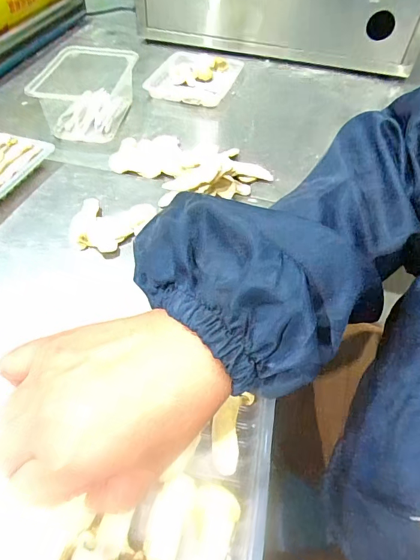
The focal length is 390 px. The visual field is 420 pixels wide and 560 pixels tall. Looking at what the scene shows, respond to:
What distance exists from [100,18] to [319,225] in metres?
0.909

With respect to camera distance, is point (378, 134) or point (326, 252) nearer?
point (326, 252)

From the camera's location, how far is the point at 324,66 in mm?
741

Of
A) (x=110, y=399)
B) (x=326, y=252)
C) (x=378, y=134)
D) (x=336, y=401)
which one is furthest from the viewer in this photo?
(x=336, y=401)

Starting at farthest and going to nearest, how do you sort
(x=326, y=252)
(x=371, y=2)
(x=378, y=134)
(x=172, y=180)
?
(x=371, y=2) > (x=172, y=180) > (x=378, y=134) > (x=326, y=252)

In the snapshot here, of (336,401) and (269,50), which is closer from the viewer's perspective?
(336,401)

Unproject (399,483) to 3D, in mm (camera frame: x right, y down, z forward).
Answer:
(100, 107, 203)

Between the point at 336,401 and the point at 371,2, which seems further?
the point at 371,2

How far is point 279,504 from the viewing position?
0.344 meters

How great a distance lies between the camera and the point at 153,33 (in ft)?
2.529

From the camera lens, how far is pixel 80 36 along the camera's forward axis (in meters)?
0.813

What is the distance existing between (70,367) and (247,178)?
36.7cm

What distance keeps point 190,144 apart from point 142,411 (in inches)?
17.18

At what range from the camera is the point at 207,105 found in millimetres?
626

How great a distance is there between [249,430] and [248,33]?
76.8cm

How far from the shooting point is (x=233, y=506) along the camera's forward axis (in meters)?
0.252

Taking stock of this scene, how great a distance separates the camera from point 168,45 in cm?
78.0

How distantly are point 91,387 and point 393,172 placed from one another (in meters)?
0.218

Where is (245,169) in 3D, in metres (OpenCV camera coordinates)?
(0.046, -0.143, 0.498)

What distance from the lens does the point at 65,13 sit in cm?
82.1

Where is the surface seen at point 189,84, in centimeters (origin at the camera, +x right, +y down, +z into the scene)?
(-3.5, -33.6, 66.4)

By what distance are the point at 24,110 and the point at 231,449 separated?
0.579m

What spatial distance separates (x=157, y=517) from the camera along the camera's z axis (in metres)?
0.244
